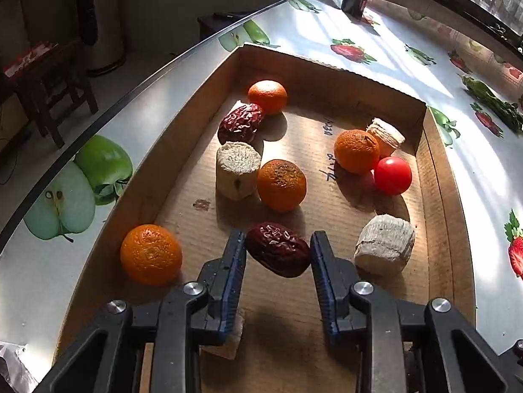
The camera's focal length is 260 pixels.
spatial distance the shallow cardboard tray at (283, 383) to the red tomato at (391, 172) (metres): 0.153
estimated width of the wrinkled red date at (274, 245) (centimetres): 2.0
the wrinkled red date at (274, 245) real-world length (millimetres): 30
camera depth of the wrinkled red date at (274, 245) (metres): 0.109
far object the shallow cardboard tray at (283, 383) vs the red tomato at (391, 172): red tomato
